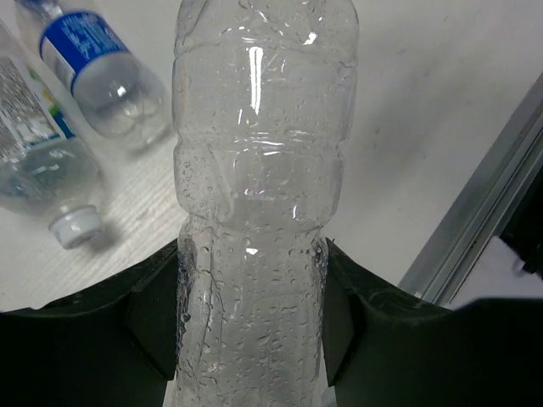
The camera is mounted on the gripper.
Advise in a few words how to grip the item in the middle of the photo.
Gently, to avoid crushing or slipping

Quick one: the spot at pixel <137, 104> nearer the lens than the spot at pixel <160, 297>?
no

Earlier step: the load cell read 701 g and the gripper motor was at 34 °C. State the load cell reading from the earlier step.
The load cell read 701 g.

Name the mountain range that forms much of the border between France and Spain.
The Pyrenees

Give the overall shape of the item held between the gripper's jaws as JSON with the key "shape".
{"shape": "cylindrical"}

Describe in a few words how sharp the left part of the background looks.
Somewhat blurry and out of focus

